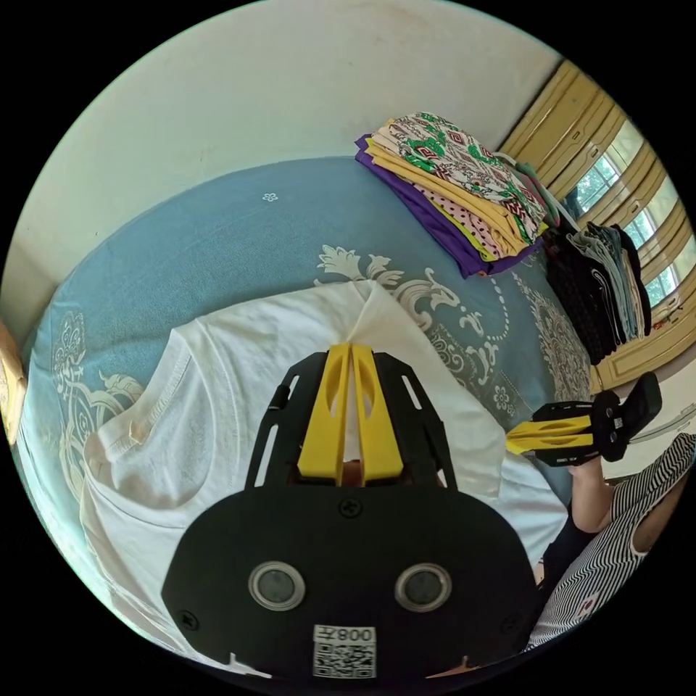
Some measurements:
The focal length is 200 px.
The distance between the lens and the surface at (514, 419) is 24.3 cm.
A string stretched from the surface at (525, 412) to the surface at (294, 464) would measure 36.5 cm.
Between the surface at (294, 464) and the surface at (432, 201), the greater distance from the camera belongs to the surface at (432, 201).
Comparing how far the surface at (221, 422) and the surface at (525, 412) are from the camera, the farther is the surface at (525, 412).
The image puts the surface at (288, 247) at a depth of 22.7 cm.
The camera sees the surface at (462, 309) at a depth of 28.1 cm.
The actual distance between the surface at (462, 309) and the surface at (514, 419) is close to 18.9 cm.
